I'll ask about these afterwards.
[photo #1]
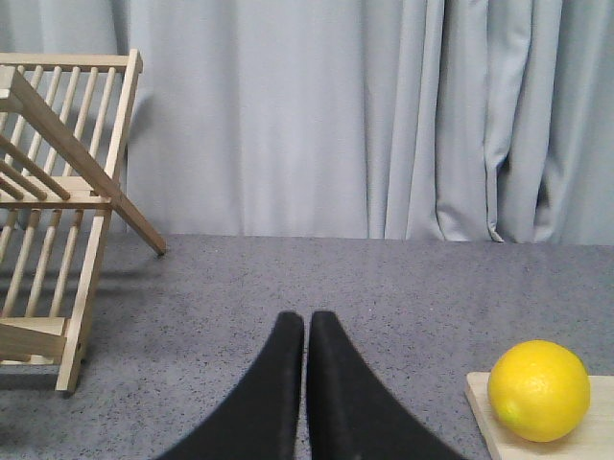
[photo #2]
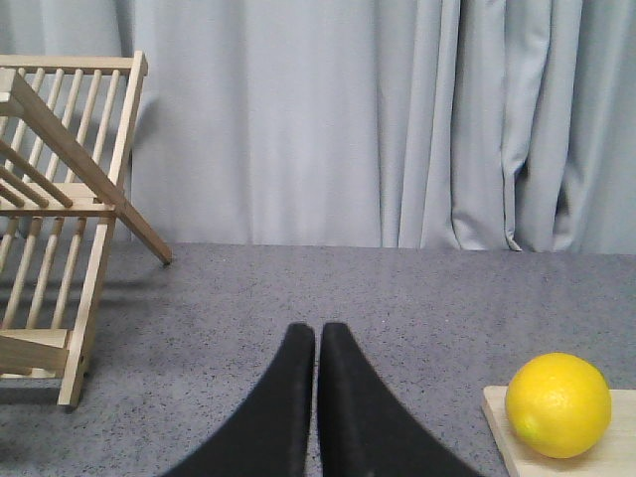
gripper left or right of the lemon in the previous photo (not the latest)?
Left.
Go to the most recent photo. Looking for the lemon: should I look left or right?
Right.
